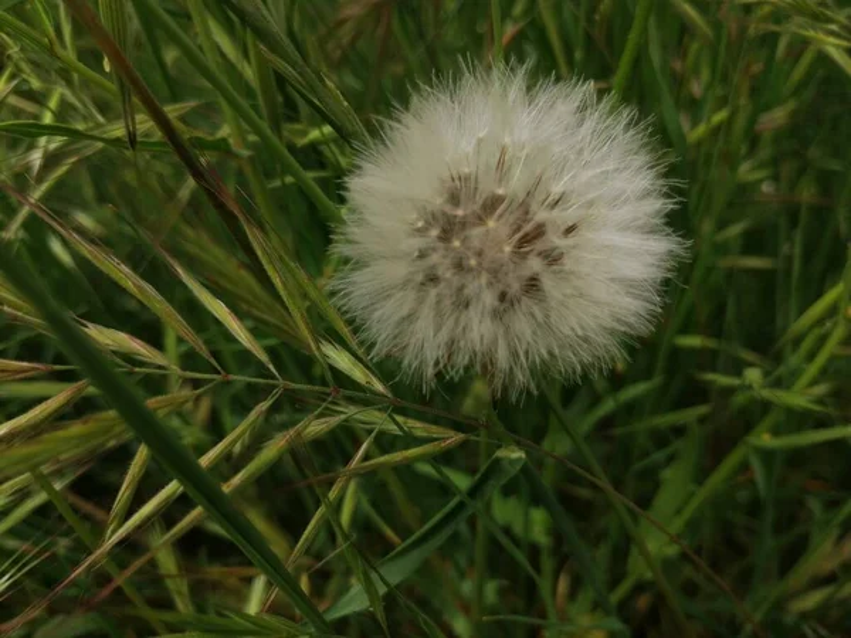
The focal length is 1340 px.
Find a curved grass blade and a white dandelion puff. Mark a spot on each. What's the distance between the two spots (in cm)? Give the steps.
Curved grass blade: pixel (433, 532), depth ≈ 17.1 cm
White dandelion puff: pixel (507, 231), depth ≈ 17.4 cm
Gap across the image ≈ 4.0 cm
Depth gap = 17.4 − 17.1 = 0.3 cm
Straight-line distance = √(gap across the image² + depth gap²) = √(4.0² + 0.3²) = 4.0 cm
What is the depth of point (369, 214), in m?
0.176
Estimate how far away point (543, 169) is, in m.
0.176
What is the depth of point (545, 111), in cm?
17.9
